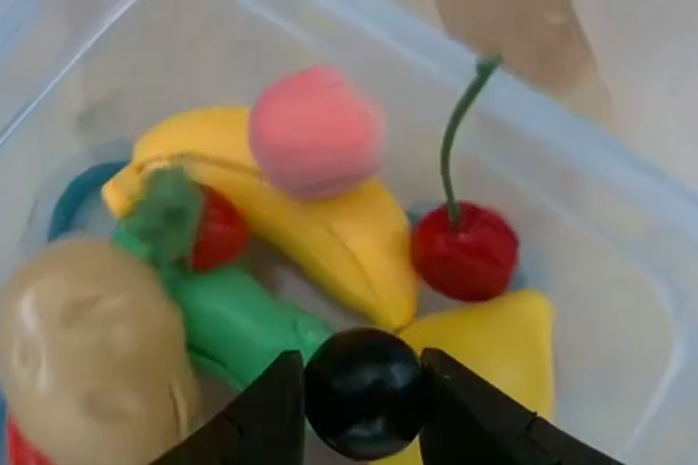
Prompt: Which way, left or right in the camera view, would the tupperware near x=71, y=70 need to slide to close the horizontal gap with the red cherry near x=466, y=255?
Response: right

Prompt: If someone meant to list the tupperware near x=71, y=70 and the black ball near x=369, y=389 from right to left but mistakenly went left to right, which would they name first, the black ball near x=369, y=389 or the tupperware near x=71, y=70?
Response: the tupperware

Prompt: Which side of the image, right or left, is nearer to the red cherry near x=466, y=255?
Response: right

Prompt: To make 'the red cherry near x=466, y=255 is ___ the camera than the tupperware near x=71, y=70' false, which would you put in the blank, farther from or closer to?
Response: farther from

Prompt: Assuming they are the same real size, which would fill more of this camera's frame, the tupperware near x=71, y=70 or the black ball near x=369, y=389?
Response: the black ball

